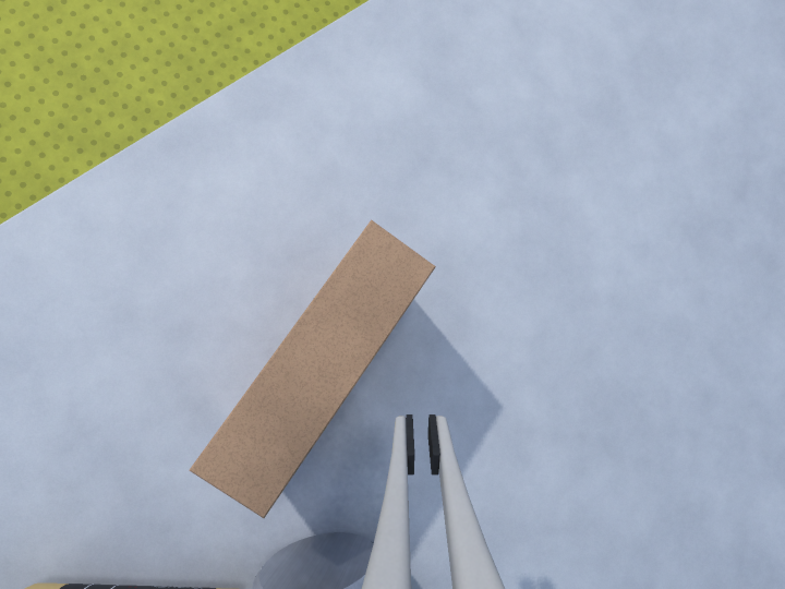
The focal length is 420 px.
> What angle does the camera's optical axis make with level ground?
80 deg
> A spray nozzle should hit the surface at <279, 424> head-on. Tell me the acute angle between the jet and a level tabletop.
90 deg
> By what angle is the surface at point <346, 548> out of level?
90 deg
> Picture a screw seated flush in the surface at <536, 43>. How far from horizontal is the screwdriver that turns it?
90 deg
